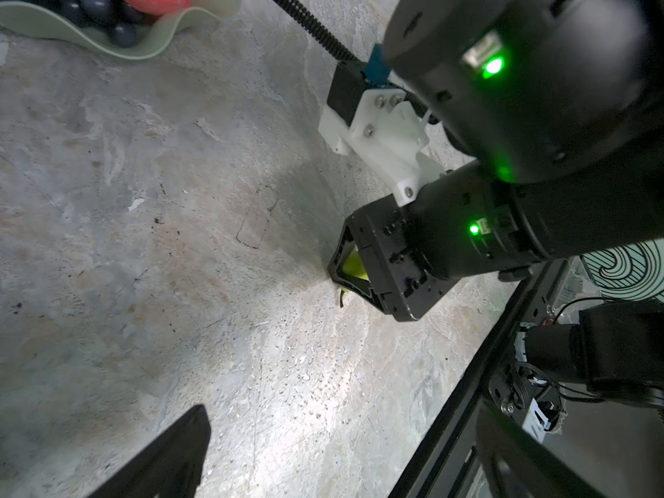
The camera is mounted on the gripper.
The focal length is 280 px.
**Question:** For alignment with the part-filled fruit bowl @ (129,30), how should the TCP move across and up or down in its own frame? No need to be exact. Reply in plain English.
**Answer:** Jog 14 cm to the left and 13 cm up.

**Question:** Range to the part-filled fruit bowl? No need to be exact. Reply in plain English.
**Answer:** Approximately 19 cm.

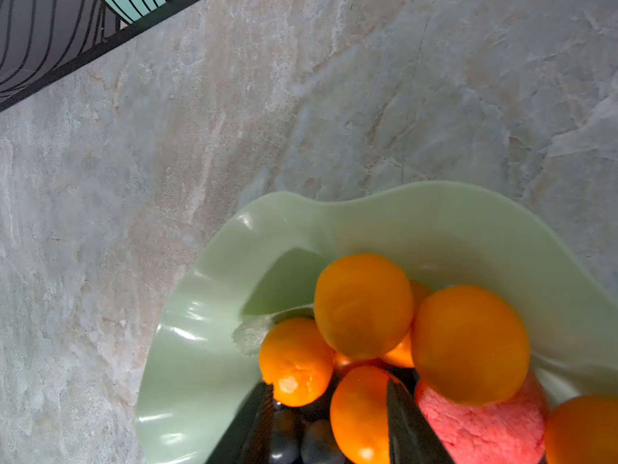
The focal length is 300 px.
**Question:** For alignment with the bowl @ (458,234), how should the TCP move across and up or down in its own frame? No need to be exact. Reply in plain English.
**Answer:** Jog 4 cm to the right and 5 cm up.

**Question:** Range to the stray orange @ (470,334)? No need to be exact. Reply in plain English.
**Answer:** Approximately 8 cm.

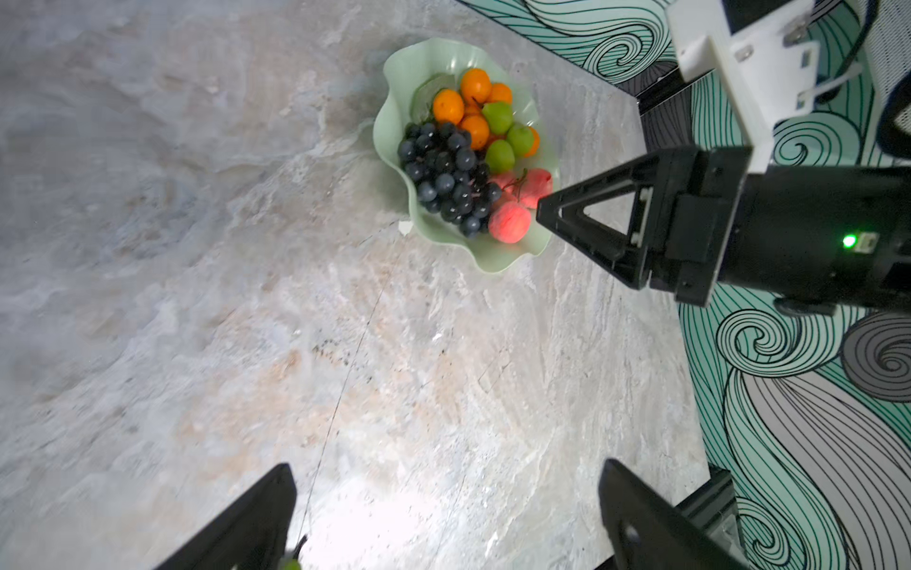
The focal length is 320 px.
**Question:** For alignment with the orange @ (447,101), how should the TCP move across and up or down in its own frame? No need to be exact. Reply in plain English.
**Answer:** Jog 0 cm to the right and 10 cm up.

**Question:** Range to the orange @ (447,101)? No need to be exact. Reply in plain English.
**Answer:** Approximately 32 cm.

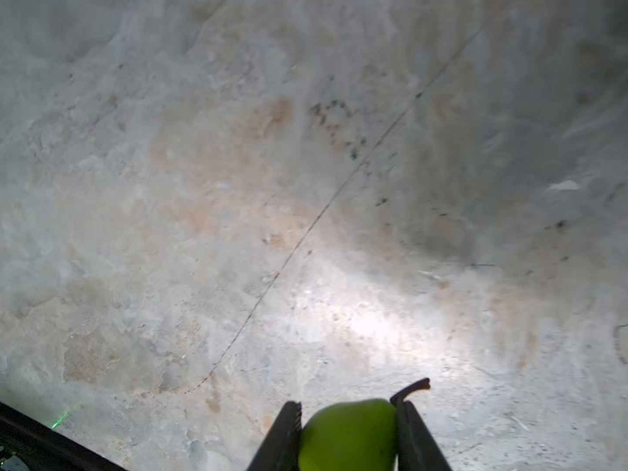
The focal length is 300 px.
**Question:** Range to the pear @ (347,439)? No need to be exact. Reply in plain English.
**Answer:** Approximately 8 cm.

